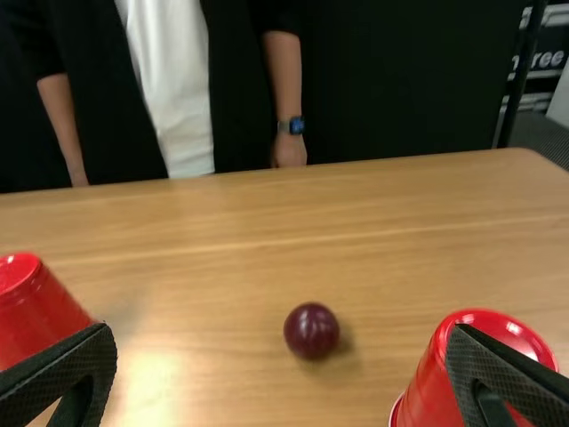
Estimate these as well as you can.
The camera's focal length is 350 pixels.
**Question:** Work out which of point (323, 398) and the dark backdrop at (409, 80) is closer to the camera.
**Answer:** Point (323, 398) is the nearer one.

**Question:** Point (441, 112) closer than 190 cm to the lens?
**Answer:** Yes.

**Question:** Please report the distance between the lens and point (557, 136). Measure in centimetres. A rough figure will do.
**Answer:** I'd estimate 148 cm.

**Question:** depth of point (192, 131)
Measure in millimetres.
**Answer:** Maybe 664 mm.

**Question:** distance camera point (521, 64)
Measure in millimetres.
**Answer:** 922 mm.

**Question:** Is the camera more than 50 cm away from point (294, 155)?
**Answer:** Yes.

